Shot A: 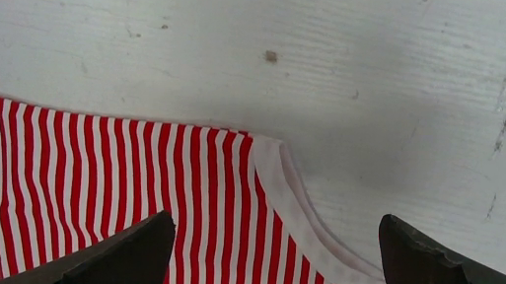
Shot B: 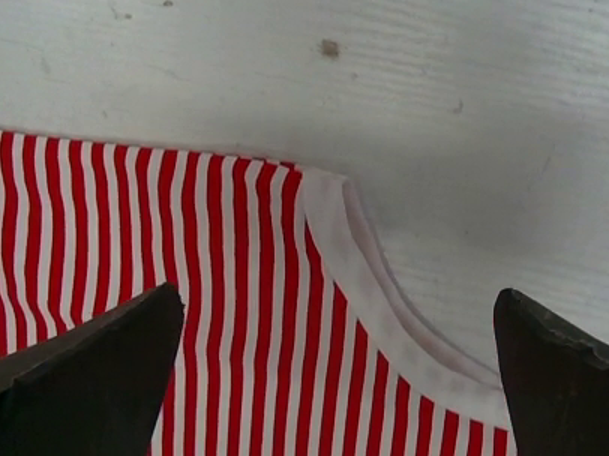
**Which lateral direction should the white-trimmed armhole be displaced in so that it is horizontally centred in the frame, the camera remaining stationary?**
left

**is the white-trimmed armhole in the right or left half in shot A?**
right

